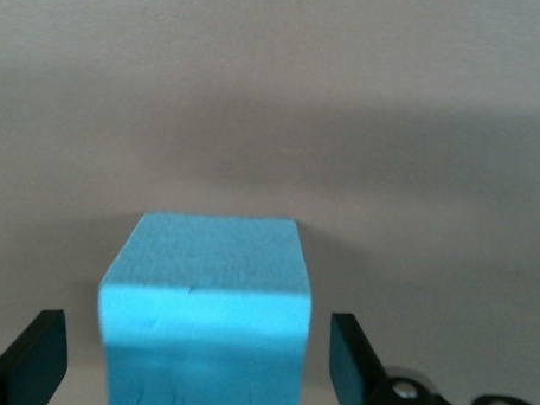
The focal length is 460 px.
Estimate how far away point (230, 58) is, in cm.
16.6
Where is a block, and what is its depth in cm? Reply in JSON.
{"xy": [204, 296], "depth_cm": 12.5}
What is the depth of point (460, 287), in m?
0.183
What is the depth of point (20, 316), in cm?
19.2
